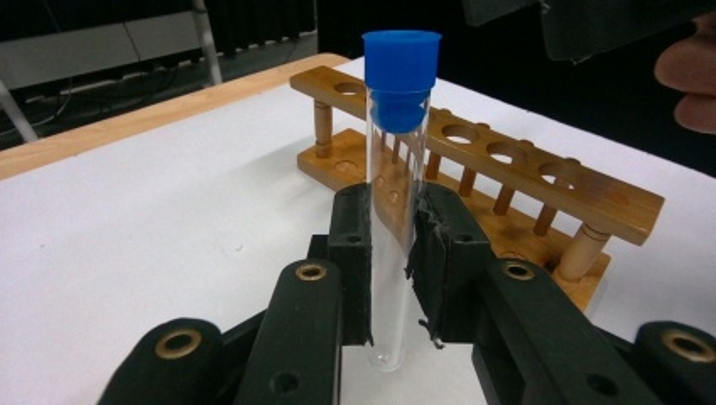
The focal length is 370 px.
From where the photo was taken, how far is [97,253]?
25.1 centimetres

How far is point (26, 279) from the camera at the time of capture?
0.765ft

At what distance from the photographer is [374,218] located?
0.085 meters

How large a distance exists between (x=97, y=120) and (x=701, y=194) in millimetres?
1956

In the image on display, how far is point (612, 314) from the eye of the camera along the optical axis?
22.6 centimetres

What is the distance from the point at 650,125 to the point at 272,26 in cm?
213.2

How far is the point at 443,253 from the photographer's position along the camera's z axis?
76 mm

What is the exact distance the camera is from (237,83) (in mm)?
510

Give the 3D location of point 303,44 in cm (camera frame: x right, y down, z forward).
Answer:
(-36.4, -105.4, 242.5)

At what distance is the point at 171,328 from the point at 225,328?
16.6 cm

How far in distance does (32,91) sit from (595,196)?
2.220 metres

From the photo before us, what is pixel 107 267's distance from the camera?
9.53 inches

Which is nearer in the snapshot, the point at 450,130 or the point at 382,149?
the point at 382,149

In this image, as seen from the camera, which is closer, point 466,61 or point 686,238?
point 686,238

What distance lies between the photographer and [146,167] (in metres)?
0.325

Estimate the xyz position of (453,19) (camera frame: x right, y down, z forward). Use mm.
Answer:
(263, -509, 1007)

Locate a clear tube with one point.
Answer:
(392,245)

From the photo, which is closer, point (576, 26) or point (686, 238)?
point (576, 26)
